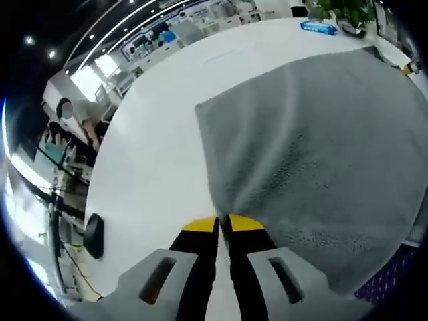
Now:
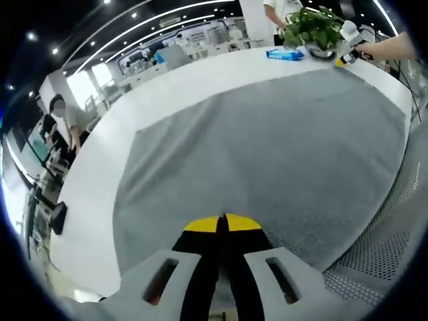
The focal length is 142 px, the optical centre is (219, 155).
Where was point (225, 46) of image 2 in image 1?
[237, 19]
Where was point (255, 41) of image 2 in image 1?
[266, 13]
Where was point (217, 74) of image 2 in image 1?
[263, 42]
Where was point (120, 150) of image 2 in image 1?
[178, 132]
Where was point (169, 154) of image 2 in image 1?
[282, 132]
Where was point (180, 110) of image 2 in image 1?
[251, 77]
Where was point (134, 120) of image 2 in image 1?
[179, 94]
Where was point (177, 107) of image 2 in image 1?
[244, 74]
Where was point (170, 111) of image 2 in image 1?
[236, 79]
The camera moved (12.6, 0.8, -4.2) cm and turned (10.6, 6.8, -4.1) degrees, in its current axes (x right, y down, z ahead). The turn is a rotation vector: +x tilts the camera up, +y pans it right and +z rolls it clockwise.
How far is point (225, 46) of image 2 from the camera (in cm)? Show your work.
Same point in image 1: (237, 19)
Lens distortion: too large to triangulate
Depth by eye ≈ 216.2 cm
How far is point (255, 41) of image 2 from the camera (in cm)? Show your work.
Same point in image 1: (266, 13)
Lens distortion: too large to triangulate
Depth by eye ≈ 242.9 cm
